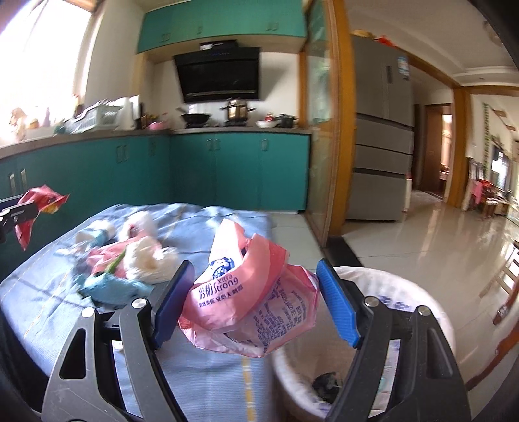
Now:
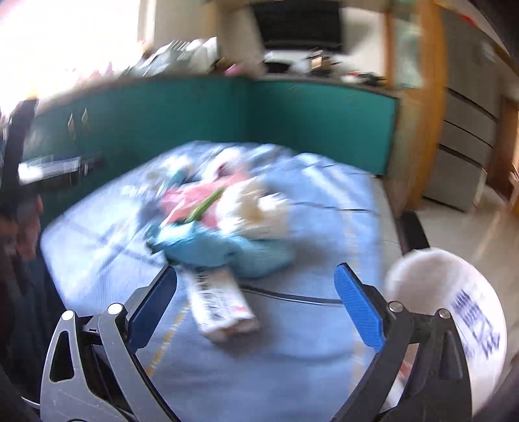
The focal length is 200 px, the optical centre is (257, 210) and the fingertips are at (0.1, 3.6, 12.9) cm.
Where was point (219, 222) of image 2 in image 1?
[126, 273]
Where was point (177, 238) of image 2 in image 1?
[95, 284]
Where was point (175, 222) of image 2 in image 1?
[95, 274]
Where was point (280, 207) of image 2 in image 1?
[166, 258]
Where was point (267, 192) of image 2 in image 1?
[159, 246]
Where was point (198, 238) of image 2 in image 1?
[109, 283]
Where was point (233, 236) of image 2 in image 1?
[134, 282]
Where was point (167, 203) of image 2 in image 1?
[91, 260]
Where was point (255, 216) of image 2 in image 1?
[149, 266]
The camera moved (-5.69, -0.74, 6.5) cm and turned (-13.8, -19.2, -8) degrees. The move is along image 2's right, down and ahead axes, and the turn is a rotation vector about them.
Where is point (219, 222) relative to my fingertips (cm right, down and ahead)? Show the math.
Same point in image 1: (126, 273)
Lens distortion: too large to triangulate
Estimated depth: about 21.5 cm
Right of the camera = (x - centre x) * depth / focal length = (219 - 257) * 21.5 / 200 = -4.1 cm
Down from the camera = (y - centre y) * depth / focal length = (222 - 210) * 21.5 / 200 = 1.3 cm
Offset = (right, down, depth) - fingertips = (-4.1, 1.3, 21.5) - (0.1, 3.6, 12.9) = (-4.2, -2.3, 8.6) cm
Between the fingers? no
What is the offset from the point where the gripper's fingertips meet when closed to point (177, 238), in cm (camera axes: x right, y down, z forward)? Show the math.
Same point in image 1: (95, 284)
Lens distortion: too large to triangulate
Estimated depth: about 15.5 cm
Right of the camera: about -6.6 cm
Down from the camera: about 2.3 cm
Offset = (right, down, depth) - fingertips = (-6.6, 2.3, 15.5) - (0.1, 3.6, 12.9) = (-6.7, -1.3, 2.6) cm
Between the fingers? no
